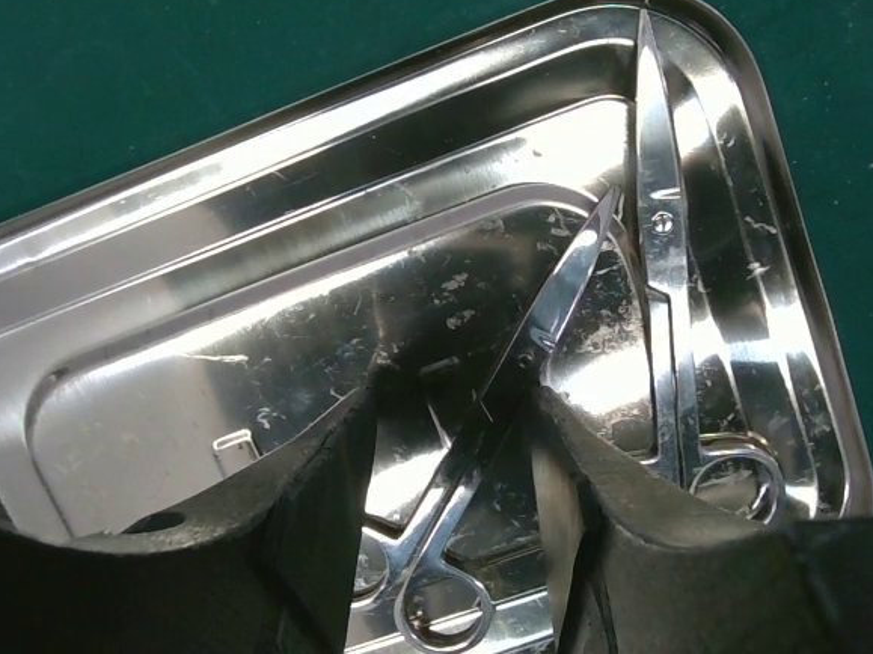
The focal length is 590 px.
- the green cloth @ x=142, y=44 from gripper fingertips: 113 millimeters
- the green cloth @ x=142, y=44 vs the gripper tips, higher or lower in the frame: higher
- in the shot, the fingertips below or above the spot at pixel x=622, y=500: above
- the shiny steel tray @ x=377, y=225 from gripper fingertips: 46 millimeters
